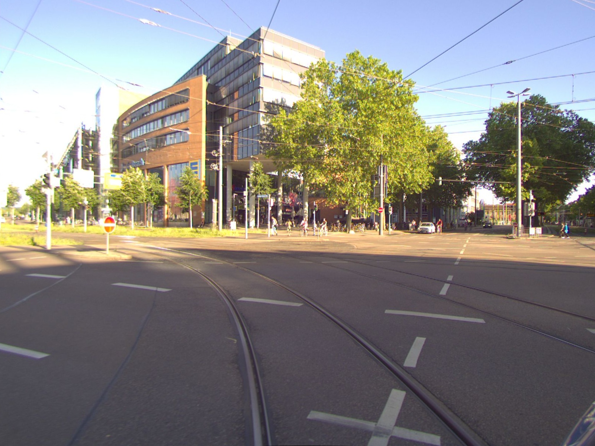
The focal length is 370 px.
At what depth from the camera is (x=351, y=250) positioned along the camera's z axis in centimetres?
1717

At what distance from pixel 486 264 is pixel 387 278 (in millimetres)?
5395

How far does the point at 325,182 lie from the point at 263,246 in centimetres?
2416

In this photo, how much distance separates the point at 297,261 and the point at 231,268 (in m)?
2.64

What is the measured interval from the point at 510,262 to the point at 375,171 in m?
33.9

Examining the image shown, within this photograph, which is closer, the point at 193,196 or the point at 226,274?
the point at 226,274

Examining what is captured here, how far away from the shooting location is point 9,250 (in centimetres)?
1391

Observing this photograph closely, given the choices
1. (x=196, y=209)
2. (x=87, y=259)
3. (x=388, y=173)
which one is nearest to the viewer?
(x=87, y=259)

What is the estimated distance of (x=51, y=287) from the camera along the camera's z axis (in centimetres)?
713

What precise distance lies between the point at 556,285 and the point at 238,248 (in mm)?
12884

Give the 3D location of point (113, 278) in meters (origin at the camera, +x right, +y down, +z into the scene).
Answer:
(-4.10, 1.19, 8.36)

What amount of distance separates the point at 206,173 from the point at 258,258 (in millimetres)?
52229

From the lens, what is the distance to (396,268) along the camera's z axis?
1145cm

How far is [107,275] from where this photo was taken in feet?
28.6

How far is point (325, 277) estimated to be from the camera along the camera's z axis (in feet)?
30.5

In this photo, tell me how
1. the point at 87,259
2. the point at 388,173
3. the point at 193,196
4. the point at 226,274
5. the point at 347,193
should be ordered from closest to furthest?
the point at 226,274 → the point at 87,259 → the point at 347,193 → the point at 388,173 → the point at 193,196

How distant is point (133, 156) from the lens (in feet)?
242

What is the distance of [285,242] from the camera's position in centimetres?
2197

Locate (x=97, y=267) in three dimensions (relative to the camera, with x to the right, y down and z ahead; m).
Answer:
(-5.33, 1.15, 10.02)

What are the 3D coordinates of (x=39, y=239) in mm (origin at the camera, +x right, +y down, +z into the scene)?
(-13050, 827, 19070)

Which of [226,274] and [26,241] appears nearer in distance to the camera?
[226,274]

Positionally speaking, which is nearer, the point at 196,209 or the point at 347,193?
the point at 347,193

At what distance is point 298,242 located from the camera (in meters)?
22.6
